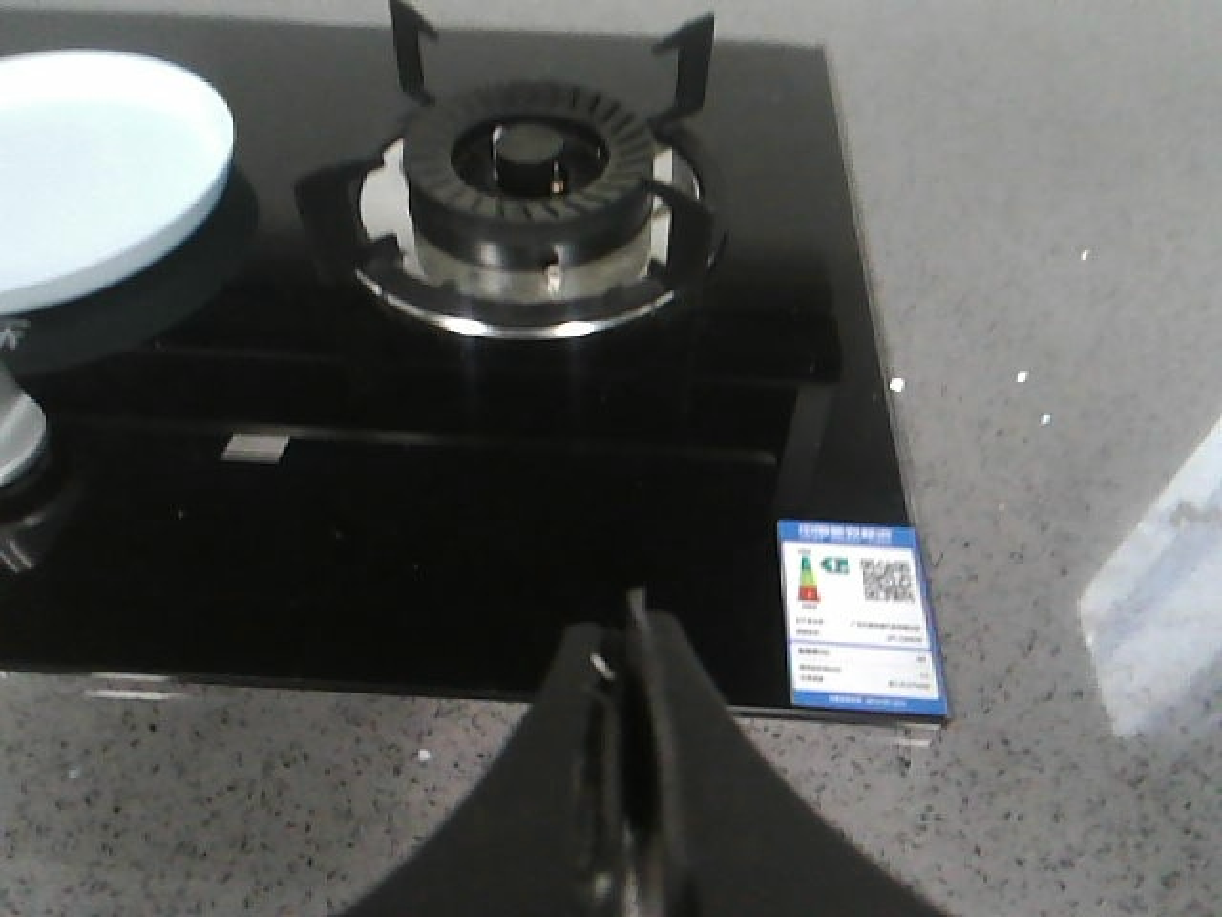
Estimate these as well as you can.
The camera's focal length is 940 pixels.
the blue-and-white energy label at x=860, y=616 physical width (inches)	1.8
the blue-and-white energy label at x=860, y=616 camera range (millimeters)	298
